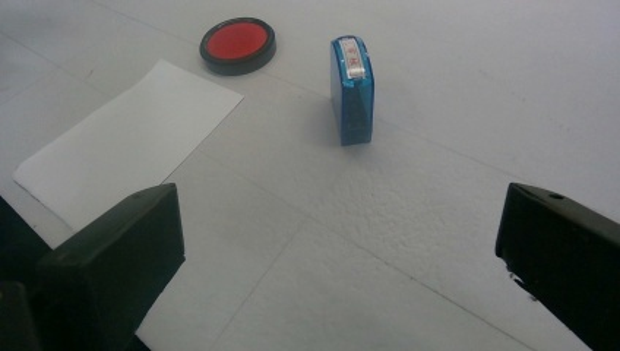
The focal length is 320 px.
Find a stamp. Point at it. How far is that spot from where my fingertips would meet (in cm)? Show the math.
Where the fingertips would meet: at (334, 193), depth ~ 11.2 cm
Stamp: at (351, 88), depth ~ 18.2 cm
Forward = object depth - fingertip depth = 18.2 - 11.2 = 7.0 cm
Right of the fingertips ~ 1.5 cm
Down from the fingertips ~ -5.6 cm
Straight-line distance = sqrt(forward**2 + right**2 + down**2) = sqrt(7.0**2 + 1.5**2 + (-5.6)**2) = 9.1 cm
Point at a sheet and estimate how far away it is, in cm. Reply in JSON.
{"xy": [125, 142], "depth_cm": 24.8}
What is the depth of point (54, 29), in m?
0.350
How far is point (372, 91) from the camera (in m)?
0.185
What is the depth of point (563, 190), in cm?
19.0
